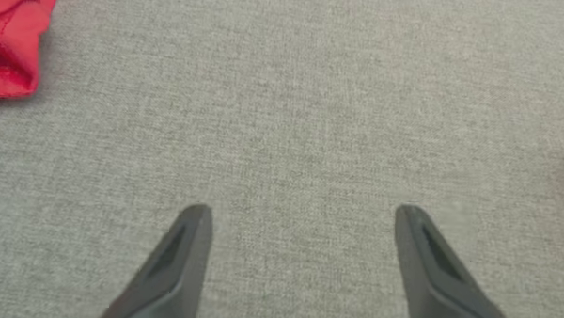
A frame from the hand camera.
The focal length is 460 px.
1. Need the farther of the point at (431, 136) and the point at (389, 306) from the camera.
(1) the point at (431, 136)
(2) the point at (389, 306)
1
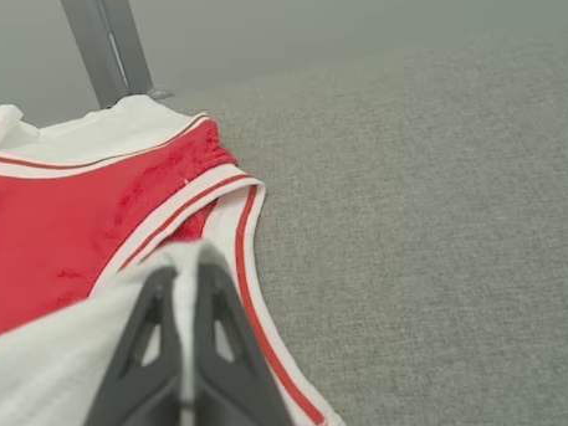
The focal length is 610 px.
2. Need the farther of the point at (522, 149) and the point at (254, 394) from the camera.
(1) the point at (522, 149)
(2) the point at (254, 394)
1
